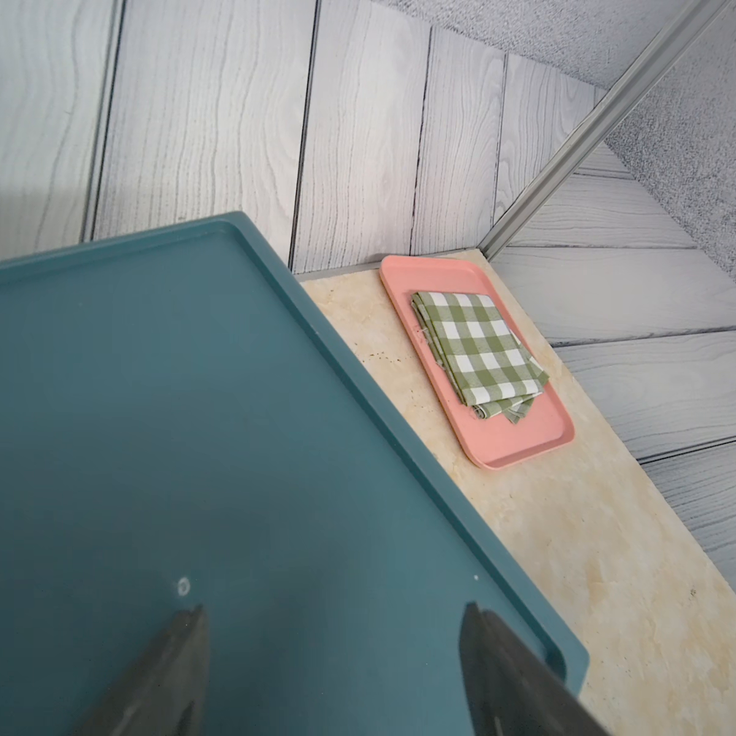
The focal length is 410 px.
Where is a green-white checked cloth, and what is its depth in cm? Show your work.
Position in the image: (494, 371)
Edges: (432, 292), (524, 414)
Apparent size = √((524 − 432)² + (414 − 292)²) = 153 px
Physical size ≈ 19.7 cm
Distance = focal length × physical size / apparent size = 410 × 19.7 / 153 = 52.8 cm
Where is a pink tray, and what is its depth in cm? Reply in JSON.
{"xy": [498, 443], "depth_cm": 51.1}
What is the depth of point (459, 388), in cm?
51.5
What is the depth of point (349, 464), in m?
0.14
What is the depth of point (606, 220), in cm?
63.6
